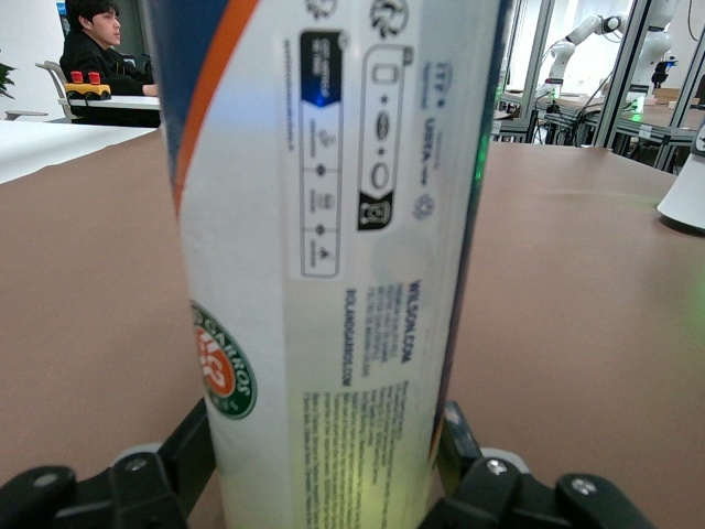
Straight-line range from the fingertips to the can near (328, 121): 131 mm.
